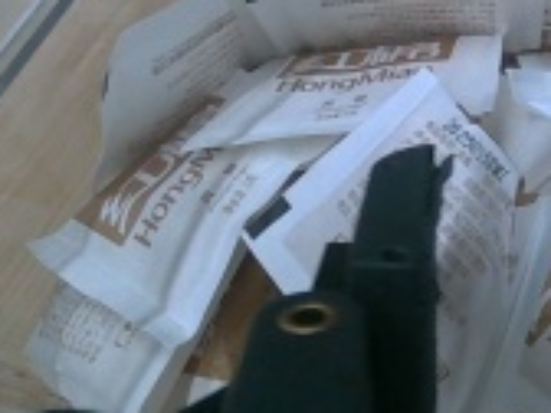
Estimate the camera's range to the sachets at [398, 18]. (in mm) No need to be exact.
164

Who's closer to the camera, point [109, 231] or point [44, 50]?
point [109, 231]

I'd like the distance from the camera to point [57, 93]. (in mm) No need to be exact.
258

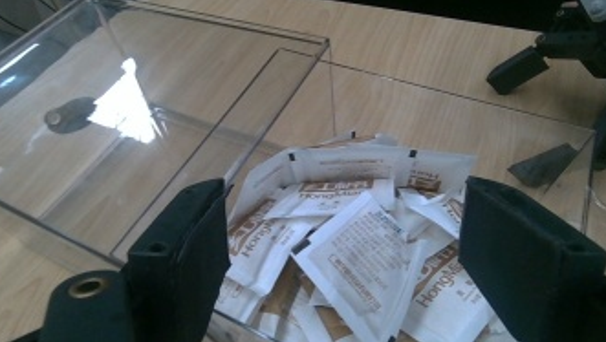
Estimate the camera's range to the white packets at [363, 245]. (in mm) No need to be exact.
179

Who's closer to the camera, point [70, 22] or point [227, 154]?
point [227, 154]

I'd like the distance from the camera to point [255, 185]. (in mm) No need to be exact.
214

